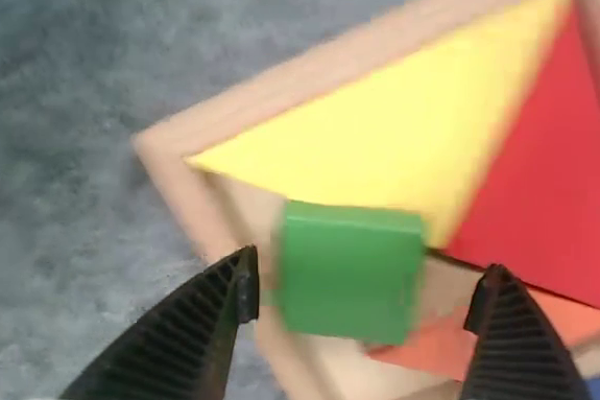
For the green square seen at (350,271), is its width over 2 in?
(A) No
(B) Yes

A

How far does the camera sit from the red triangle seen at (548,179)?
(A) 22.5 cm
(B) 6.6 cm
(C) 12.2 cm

C

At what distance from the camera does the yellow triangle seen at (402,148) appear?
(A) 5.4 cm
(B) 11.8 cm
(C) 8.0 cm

B

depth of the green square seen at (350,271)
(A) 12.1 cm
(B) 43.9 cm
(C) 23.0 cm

A

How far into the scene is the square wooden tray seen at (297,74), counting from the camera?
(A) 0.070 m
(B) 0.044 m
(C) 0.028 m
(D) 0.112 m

D

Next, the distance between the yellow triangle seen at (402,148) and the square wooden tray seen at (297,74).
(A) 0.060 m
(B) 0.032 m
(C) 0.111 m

B

